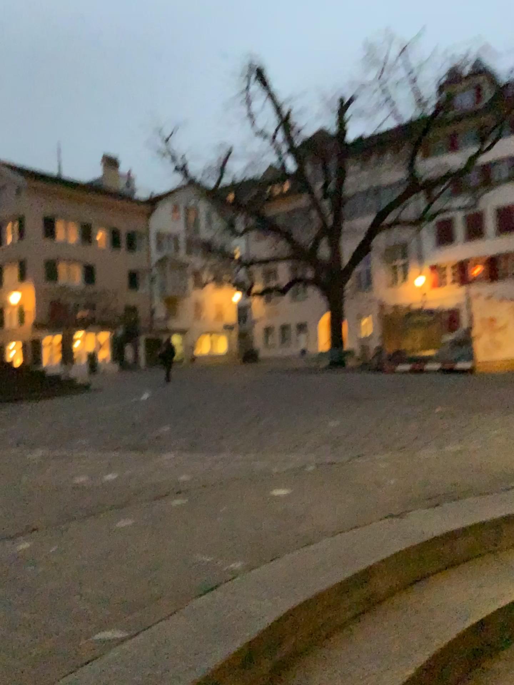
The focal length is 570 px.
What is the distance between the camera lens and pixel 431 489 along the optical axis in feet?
10.5

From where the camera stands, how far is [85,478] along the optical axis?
13.4ft

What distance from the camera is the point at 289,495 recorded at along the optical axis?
3385mm

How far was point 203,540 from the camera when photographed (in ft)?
8.23

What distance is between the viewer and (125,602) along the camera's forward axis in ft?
6.09

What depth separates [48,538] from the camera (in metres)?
2.78

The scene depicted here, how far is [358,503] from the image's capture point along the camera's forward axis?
3.02 meters

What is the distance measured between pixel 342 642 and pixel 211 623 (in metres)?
0.44

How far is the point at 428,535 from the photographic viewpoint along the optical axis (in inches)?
96.7

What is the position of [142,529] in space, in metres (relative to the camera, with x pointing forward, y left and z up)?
(2.77, 0.55, -0.94)

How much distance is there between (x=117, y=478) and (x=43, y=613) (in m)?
2.28

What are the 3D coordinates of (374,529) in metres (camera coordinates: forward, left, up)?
(2.52, -0.52, -0.86)

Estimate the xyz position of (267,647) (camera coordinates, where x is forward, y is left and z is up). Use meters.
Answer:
(1.57, -0.03, -0.86)

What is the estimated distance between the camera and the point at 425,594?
7.18 feet

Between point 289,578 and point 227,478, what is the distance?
2.04 metres
